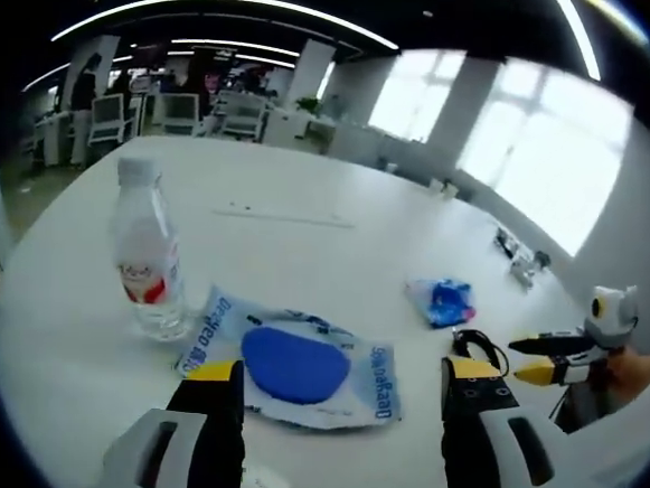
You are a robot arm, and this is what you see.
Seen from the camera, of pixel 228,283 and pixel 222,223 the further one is pixel 222,223.
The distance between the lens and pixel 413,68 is 2964 mm.
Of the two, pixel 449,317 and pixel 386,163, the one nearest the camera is pixel 449,317.
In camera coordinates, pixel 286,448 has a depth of 142 mm.
